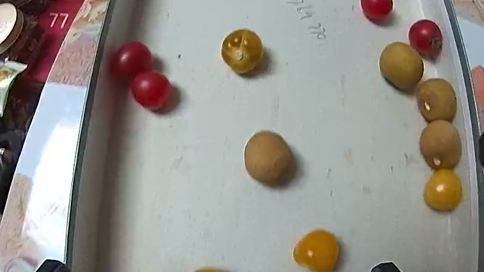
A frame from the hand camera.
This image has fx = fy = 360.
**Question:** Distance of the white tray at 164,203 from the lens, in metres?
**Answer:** around 0.187m

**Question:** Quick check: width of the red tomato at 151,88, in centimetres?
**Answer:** around 2.2cm

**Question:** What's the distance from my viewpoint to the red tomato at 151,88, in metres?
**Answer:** around 0.185m

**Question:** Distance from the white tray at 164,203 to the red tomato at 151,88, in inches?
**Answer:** around 2.4in

